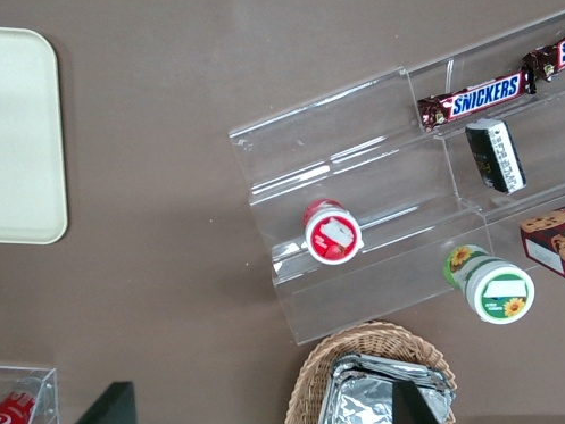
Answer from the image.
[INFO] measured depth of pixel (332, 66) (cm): 54
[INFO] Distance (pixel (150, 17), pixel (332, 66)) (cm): 21
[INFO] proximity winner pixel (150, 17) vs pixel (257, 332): pixel (150, 17)
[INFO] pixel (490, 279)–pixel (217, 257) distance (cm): 34
